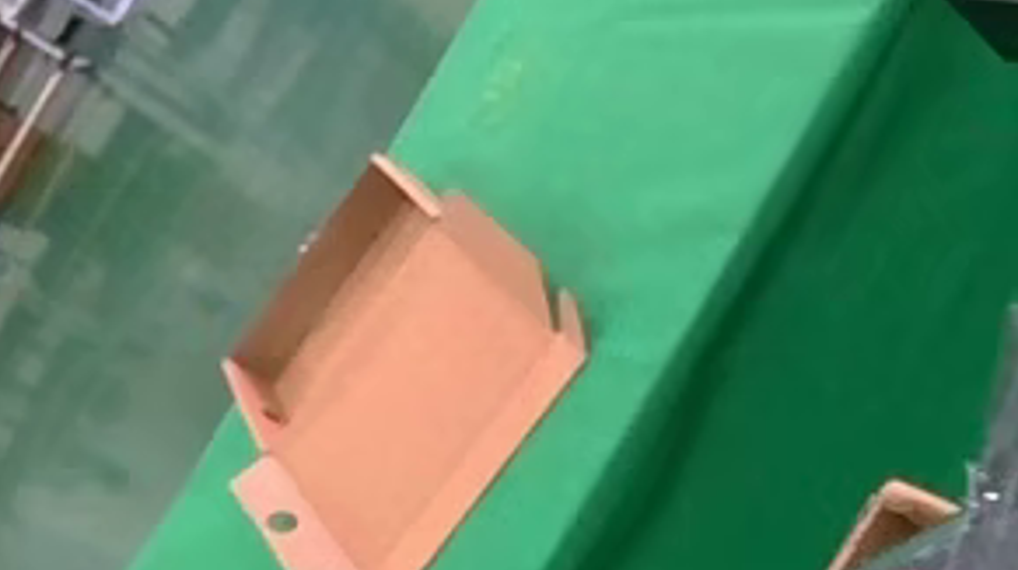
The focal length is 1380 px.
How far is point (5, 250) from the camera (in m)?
6.460
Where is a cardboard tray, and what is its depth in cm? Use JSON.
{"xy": [400, 365], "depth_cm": 106.3}
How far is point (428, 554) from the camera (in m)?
0.958
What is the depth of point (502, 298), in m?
1.010
